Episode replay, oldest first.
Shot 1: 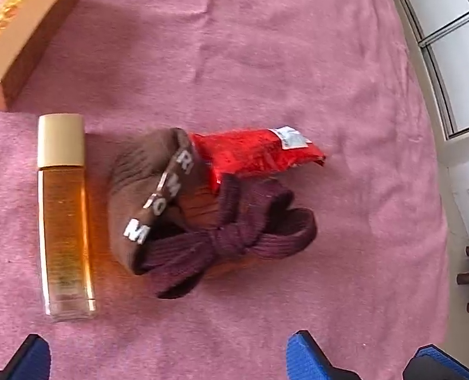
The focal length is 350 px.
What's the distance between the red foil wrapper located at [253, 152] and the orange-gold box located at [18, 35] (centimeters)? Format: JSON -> {"estimate_cm": 17.2}
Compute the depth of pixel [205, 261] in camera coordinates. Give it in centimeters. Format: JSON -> {"estimate_cm": 18.9}
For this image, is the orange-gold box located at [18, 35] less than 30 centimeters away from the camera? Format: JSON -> {"estimate": true}
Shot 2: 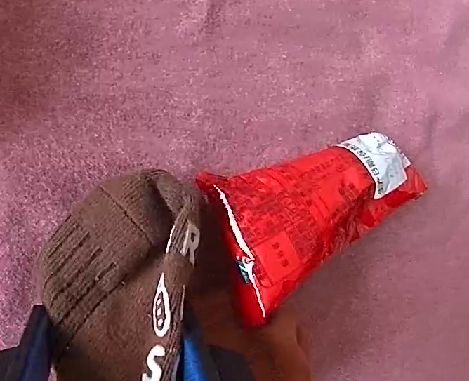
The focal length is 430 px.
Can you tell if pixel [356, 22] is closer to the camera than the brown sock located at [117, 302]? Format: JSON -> {"estimate": false}
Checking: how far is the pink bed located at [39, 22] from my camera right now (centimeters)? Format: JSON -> {"estimate_cm": 11.4}
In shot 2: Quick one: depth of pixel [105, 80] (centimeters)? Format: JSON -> {"estimate_cm": 12.6}
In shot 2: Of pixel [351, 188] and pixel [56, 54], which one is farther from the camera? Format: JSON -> {"estimate": "pixel [351, 188]"}
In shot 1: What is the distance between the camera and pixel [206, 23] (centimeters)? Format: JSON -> {"estimate_cm": 29.1}
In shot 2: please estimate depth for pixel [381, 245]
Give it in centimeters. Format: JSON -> {"estimate_cm": 20.5}
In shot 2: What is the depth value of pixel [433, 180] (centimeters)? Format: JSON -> {"estimate_cm": 23.3}
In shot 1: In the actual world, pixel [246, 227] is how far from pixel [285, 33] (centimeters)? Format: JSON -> {"estimate_cm": 24.0}
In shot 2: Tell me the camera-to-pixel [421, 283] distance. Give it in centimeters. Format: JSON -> {"estimate_cm": 23.2}
